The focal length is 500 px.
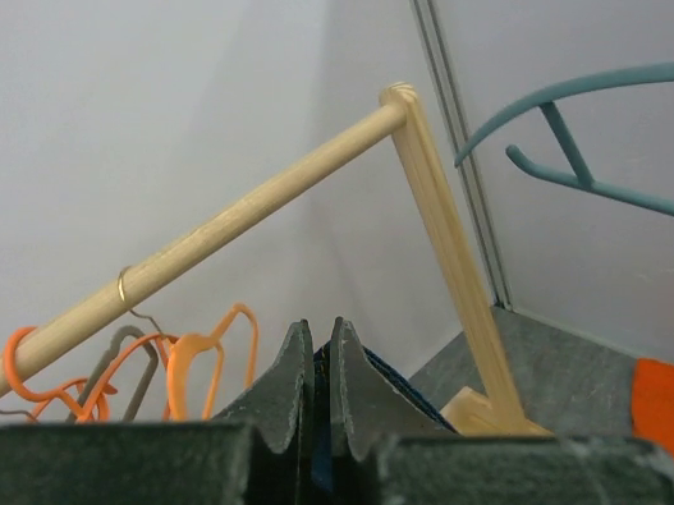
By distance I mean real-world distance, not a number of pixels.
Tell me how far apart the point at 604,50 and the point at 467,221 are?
411mm

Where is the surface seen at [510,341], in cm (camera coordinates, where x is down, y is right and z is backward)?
(17.3, 33.5, -96.2)

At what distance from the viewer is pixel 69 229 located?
61.9 centimetres

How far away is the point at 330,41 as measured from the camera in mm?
749

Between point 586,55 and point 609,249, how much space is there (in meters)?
0.309

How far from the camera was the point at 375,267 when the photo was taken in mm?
894

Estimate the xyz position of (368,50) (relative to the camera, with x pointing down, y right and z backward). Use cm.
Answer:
(-31.4, 4.9, -78.7)

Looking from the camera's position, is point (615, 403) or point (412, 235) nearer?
point (615, 403)

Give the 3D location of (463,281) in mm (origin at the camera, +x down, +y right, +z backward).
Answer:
(36, 153, -605)

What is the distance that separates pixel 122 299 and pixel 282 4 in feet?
1.639

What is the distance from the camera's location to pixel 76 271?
2.075ft

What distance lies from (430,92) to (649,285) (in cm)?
47.0

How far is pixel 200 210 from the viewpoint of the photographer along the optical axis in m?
0.702

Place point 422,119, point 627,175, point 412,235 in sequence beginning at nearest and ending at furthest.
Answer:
point 422,119
point 627,175
point 412,235

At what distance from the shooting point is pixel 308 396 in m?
0.088

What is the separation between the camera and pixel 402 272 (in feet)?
3.057

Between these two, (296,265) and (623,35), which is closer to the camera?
(623,35)

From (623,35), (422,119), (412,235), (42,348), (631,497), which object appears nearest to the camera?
(631,497)

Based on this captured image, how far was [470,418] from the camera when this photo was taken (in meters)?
0.832

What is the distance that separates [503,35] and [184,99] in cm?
46.6

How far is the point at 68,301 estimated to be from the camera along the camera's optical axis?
25.00 inches

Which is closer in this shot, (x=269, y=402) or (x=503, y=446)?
(x=503, y=446)

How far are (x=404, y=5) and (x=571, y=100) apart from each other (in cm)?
29.8
